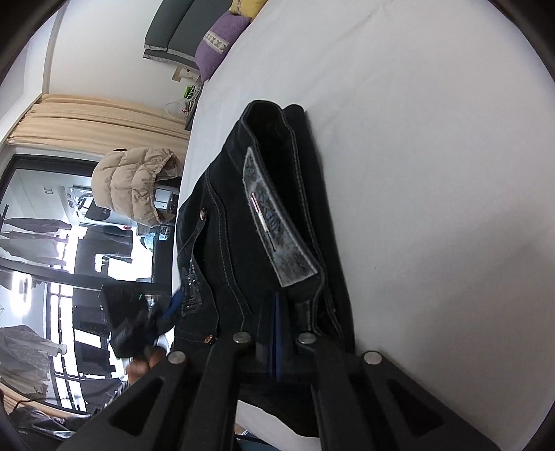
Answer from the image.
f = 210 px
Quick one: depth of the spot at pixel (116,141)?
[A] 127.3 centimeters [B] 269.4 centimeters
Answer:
A
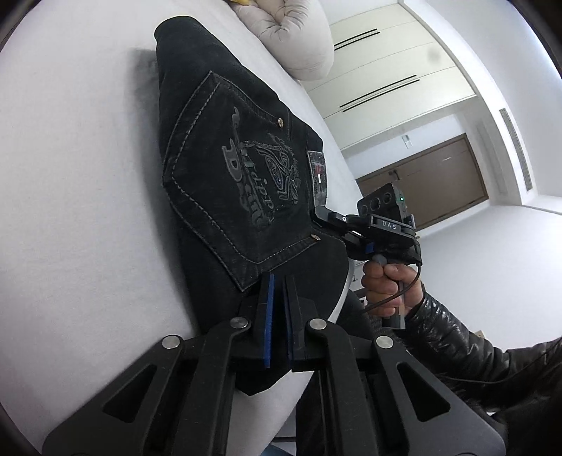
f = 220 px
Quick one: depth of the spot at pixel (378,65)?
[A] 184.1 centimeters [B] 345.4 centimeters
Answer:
A
